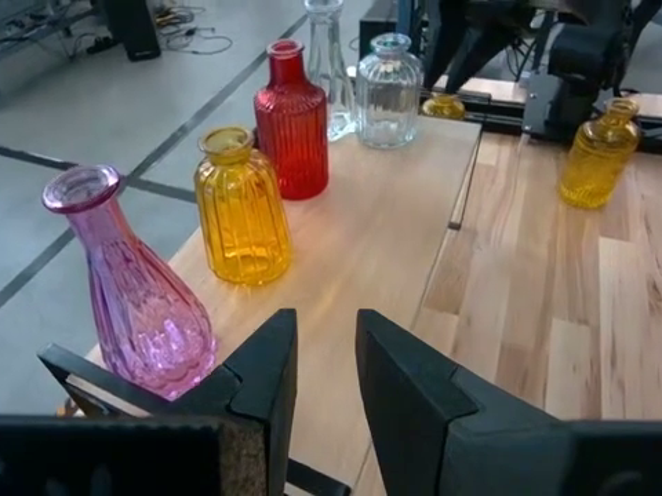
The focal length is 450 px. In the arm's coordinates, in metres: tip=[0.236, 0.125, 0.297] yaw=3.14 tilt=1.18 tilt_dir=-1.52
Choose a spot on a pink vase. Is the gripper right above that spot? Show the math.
Pink vase: pixel (130, 288)
Spot straight below the gripper: below the picture
Error right in the picture ≈ -0.102 m
Error up in the picture ≈ 0.088 m
Picture right, in the arm's axes = (cos(yaw), sin(yaw)) = (cos(3.14), sin(3.14)) = (-1.000, 0.002)
Picture up, in the arm's axes = (-sin(yaw), cos(yaw)) = (-0.002, -1.000)
Move = error right * picture right + error up * picture up = -0.102 * (-1.000, 0.002) + 0.088 * (-0.002, -1.000) = (0.102, -0.088) m
Goal = tip + move = (0.236, 0.125) + (0.102, -0.088) = (0.338, 0.037) m
Length of the move = sqrt(0.102^2 + (-0.088)^2) = 0.135 m
Lined up (within 0.02 m)? 0.135 >= 0.02, so no
